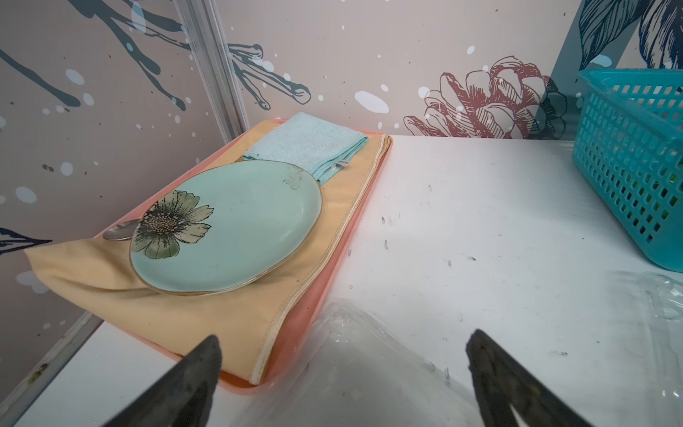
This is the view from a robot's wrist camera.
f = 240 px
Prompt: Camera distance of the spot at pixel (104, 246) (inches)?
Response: 9.6

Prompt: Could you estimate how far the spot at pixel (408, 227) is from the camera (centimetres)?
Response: 26.8

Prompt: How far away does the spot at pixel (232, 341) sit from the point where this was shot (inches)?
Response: 6.5

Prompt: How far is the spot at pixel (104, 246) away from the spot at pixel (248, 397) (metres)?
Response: 0.215

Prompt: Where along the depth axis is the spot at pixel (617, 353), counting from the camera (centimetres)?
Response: 16.8

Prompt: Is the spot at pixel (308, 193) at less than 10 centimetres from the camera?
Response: no

